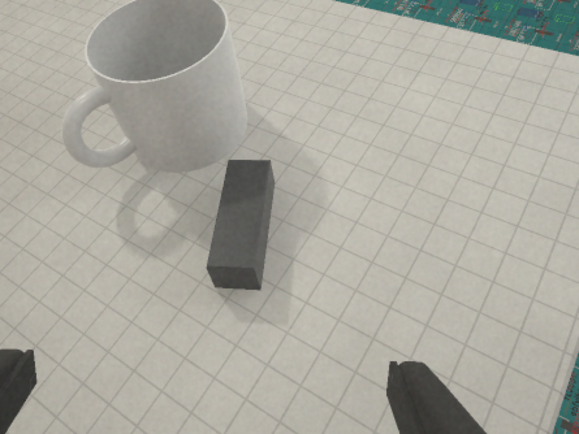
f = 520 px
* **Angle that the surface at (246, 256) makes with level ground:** 0 deg
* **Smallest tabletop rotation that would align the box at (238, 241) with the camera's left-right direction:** 85 deg
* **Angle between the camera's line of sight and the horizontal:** 56 deg
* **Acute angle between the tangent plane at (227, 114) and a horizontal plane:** 89 deg
